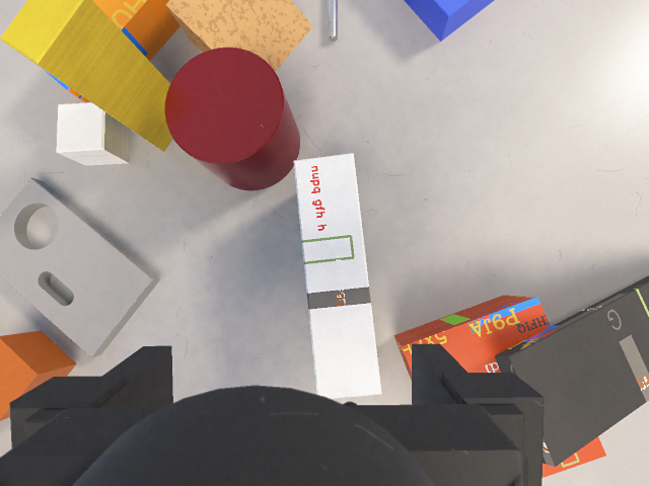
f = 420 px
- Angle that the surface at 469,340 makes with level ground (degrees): 0
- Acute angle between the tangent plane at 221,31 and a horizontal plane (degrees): 35
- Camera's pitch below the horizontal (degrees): 82
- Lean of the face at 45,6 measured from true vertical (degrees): 90
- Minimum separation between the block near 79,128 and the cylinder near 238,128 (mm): 49
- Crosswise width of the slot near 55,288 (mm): 10
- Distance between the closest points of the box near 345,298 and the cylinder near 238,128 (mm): 14
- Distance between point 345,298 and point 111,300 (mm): 144
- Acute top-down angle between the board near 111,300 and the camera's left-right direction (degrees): 38
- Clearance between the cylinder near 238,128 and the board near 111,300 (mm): 70
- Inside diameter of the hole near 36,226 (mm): 28
